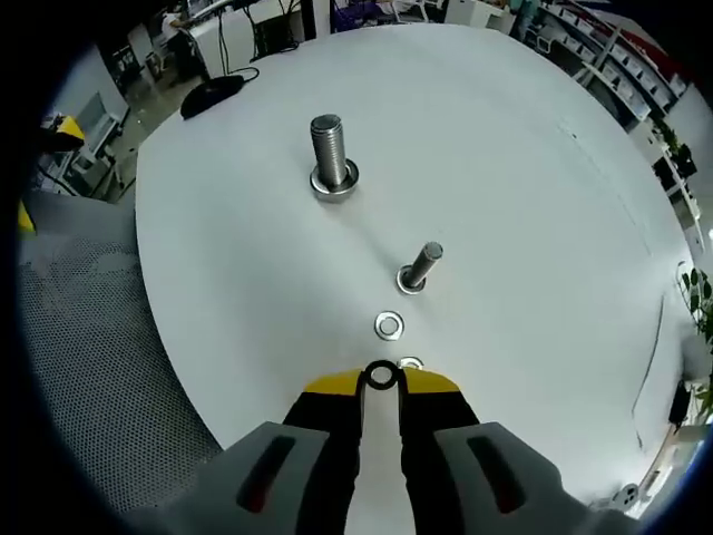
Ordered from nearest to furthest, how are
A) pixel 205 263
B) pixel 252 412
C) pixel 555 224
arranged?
pixel 252 412, pixel 205 263, pixel 555 224

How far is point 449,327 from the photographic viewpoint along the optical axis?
150 mm

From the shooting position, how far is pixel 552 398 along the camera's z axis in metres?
0.132

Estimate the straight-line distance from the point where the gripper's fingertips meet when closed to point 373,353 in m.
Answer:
0.020

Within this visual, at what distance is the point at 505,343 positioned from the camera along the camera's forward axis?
14.7 centimetres

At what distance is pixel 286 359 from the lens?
14.1 centimetres

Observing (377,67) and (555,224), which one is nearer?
(555,224)

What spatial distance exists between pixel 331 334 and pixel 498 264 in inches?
5.25

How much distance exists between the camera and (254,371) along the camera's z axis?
13.7cm

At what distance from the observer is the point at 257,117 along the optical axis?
0.687 ft

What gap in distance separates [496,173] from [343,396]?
0.723ft

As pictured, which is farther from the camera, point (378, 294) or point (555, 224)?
point (555, 224)

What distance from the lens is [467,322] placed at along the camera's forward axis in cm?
15.1

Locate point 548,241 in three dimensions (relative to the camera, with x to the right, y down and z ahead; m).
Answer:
(0.163, -0.024, 0.173)

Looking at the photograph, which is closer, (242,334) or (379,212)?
(242,334)

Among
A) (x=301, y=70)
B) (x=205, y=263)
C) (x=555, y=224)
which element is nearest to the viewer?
(x=205, y=263)

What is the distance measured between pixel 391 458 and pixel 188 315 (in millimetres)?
188

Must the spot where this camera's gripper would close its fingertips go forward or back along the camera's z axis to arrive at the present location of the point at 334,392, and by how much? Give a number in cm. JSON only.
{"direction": "back", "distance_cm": 4.6}

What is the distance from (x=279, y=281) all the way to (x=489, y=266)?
15.5 cm

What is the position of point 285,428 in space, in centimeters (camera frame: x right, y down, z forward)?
(-2.7, 5.0, 5.7)

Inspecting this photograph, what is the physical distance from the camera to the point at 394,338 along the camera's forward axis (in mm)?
147

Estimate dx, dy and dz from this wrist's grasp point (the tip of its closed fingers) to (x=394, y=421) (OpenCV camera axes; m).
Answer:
(0.003, 0.047, 0.003)

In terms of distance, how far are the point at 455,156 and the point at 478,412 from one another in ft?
0.710

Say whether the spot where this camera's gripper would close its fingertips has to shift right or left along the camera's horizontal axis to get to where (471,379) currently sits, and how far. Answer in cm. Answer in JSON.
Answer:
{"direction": "right", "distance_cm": 5.7}

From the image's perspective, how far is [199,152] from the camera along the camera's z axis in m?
0.196

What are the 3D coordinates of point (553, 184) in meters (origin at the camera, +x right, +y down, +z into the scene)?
(0.202, -0.092, 0.194)

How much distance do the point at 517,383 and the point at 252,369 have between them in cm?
19.4
